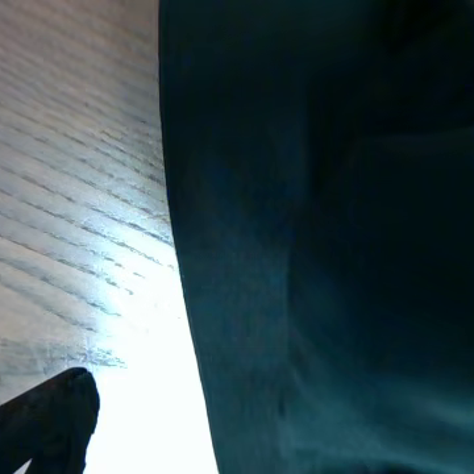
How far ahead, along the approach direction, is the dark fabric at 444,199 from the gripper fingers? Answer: 2.1 in
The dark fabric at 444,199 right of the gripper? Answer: Yes
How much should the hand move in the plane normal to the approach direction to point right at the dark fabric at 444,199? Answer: Right: 1.8 in and up: 1.0 in
